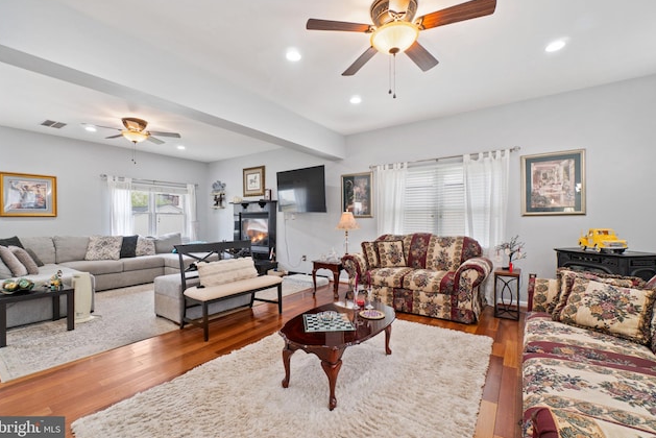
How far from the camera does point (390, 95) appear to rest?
3641 millimetres

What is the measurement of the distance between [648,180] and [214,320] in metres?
5.24

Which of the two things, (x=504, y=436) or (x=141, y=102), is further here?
(x=141, y=102)

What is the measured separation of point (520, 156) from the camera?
12.6 feet

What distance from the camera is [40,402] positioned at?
6.13ft

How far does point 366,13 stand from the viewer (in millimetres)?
2181

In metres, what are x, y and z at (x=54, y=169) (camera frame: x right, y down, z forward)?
(-5.11, -0.93, 5.22)

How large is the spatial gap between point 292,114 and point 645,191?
4428mm

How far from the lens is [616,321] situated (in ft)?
6.05

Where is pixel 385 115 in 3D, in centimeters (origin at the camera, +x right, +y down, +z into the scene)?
(89, -162, 436)

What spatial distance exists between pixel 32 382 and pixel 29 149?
4870 millimetres

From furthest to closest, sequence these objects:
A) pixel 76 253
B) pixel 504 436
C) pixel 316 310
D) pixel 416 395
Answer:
pixel 76 253 → pixel 316 310 → pixel 416 395 → pixel 504 436

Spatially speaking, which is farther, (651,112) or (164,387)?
(651,112)

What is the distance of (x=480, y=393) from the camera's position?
1.95 meters

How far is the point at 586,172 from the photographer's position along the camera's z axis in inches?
136

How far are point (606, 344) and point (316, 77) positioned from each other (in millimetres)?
3313

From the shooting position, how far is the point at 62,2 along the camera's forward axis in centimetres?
205

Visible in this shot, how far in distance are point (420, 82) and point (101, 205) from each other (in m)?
6.46

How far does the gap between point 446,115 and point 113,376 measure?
5.00 metres

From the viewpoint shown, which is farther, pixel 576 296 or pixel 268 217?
pixel 268 217

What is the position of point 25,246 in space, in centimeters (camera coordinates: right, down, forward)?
(-497, 45, 458)

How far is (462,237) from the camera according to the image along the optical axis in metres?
4.02

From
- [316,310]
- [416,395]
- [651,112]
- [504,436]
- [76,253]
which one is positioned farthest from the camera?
[76,253]
